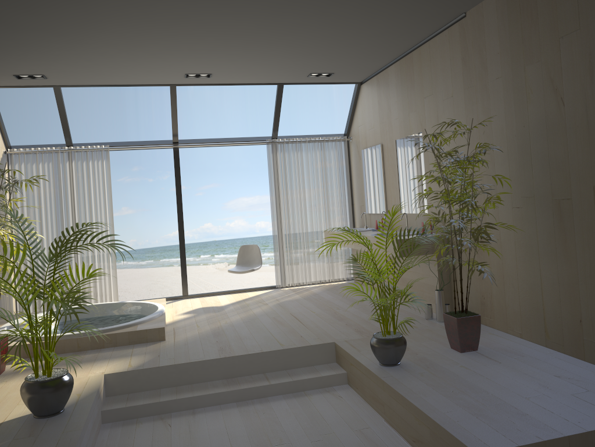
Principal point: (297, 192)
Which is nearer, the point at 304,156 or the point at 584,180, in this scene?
the point at 584,180

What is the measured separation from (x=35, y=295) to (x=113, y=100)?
14.5 m

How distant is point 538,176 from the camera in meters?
3.77

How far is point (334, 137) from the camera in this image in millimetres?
7542

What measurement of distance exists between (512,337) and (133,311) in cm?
413

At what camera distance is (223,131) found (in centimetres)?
1737

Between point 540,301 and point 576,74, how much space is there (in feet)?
5.40

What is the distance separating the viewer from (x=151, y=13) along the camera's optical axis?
4.05m

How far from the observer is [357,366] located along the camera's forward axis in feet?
12.6

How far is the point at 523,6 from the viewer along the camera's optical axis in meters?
3.81

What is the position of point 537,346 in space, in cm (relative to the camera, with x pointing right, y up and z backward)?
(180, -114, -384)

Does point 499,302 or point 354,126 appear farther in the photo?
point 354,126

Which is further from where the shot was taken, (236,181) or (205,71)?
(236,181)

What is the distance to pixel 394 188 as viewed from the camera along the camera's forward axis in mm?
6180

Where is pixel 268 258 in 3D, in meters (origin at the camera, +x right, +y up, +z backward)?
(-0.99, -2.21, -17.41)

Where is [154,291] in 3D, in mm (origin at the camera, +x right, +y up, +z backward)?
(-4619, -3210, -16654)

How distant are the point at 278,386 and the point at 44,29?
343 cm

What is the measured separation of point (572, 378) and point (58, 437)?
3.02 meters

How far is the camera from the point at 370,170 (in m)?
6.80

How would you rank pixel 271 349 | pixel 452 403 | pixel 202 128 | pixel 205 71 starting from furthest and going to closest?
pixel 202 128
pixel 205 71
pixel 271 349
pixel 452 403

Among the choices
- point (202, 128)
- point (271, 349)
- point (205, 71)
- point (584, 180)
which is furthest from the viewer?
point (202, 128)

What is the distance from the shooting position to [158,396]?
3.83m

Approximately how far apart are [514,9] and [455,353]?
263 cm
